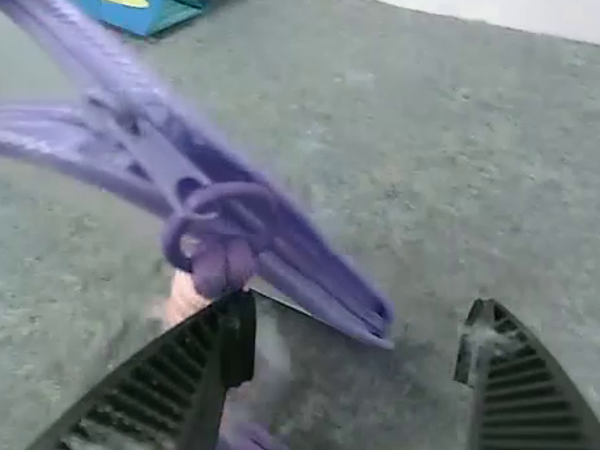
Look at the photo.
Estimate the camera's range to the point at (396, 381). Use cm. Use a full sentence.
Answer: In camera coordinates, the point at (396, 381) has a depth of 25.9 cm.
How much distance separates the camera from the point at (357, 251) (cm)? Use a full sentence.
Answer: The point at (357, 251) is at a depth of 31.2 cm.
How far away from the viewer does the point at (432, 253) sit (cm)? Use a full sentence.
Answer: The camera is separated from the point at (432, 253) by 30.7 cm.
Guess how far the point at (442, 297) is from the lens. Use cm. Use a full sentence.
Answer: The distance from the camera to the point at (442, 297) comes out to 28.7 cm.
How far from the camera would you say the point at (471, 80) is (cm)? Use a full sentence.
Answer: In this image, the depth of the point at (471, 80) is roughly 41.4 cm.
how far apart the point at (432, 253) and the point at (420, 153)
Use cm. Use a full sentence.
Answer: The point at (432, 253) and the point at (420, 153) are 8.2 cm apart.
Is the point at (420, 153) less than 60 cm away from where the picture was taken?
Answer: yep
